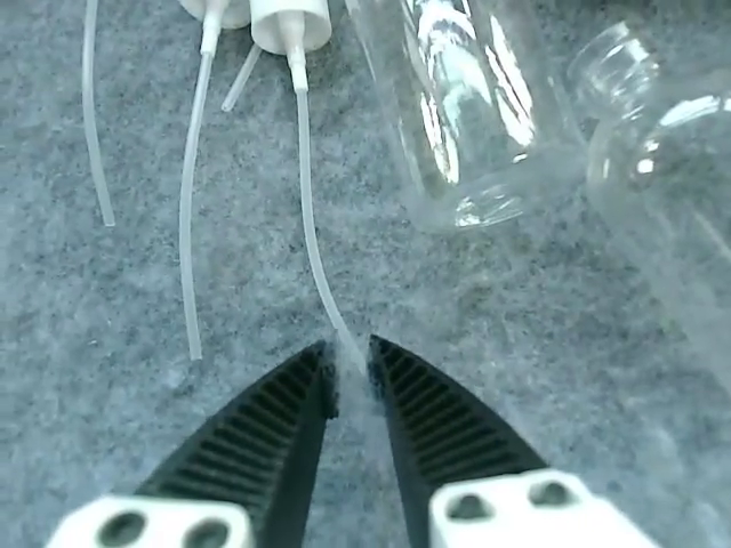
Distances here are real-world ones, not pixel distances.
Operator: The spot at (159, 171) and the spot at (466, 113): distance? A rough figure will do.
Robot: 10 centimetres
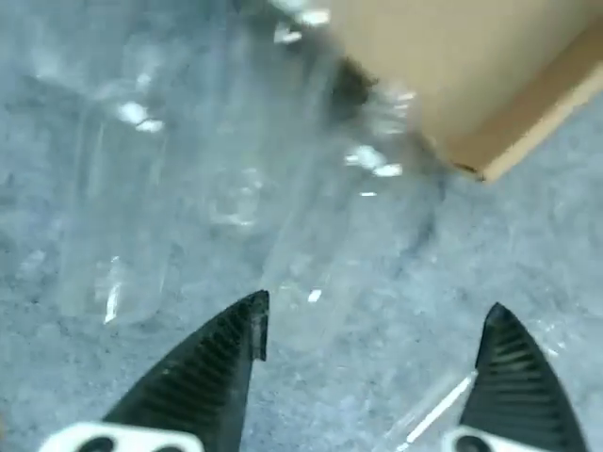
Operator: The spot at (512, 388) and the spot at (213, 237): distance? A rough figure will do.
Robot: 15 centimetres
